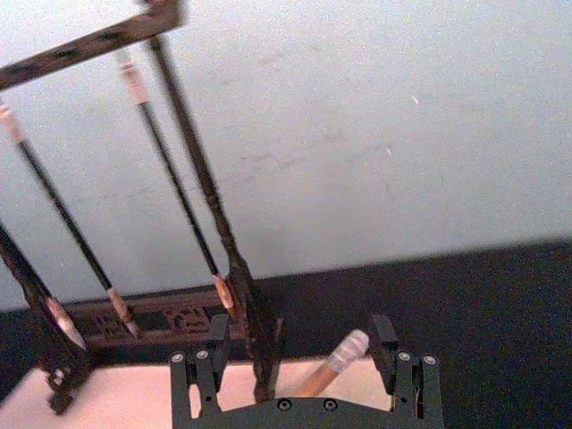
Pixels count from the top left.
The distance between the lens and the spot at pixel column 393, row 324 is 387 mm.
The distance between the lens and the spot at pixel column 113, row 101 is 436 mm.
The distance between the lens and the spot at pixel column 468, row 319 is 366 mm.
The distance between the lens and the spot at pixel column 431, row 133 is 398 mm.
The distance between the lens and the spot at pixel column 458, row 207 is 437 mm.
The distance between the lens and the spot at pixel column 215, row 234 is 515 mm.
